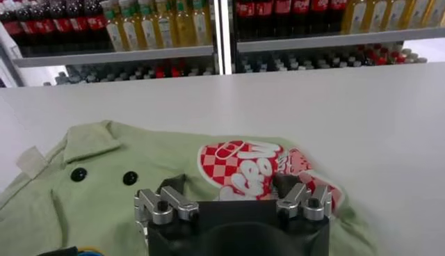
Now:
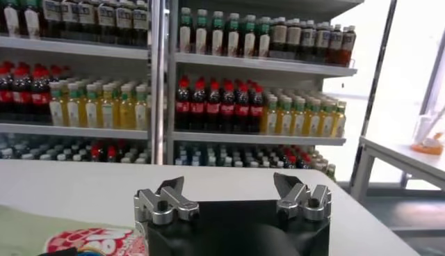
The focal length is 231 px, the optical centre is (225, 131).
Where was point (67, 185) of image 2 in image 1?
[169, 102]
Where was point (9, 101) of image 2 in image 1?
[69, 30]
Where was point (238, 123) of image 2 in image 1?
[314, 22]
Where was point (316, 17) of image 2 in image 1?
out of view
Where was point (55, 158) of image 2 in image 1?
hidden
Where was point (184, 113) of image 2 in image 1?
[249, 18]
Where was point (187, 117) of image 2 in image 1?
[253, 23]
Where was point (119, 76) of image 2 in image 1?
out of view
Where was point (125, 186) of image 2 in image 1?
[231, 99]
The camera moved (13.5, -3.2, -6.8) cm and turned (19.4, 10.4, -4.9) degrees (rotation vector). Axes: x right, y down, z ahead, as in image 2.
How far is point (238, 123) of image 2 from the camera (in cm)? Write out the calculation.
Match in image 1: (314, 22)
Lens distortion: small
Without the rotation = (314, 22) rotated by (-19.4, -10.4, 4.9) degrees = (268, 115)
Disparity in x = 268 - 238 = 30 px
Pixels from centre = 268 - 225 = 43 px
Depth = (focal length * move right - pixels from centre * move ahead) / disparity = (231 * 13.5 - 43 * (-6.8)) / 30 = (3118.5 - (-292.4)) / 30 = 3410.9 / 30 = 113.7 cm
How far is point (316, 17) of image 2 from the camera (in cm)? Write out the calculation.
Match in image 1: out of view, so can't triangulate
Depth ≈ 135.8 cm
